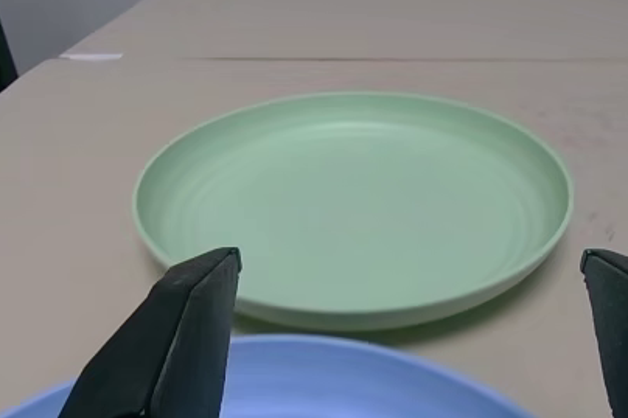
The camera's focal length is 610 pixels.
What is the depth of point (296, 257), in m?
0.254
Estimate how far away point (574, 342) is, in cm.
21.7
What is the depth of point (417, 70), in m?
0.467
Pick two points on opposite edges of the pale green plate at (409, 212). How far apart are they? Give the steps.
Real size: about 17.7 cm
Endpoints: (134, 212), (571, 212)
Apparent size = 571 - 134 = 437 px
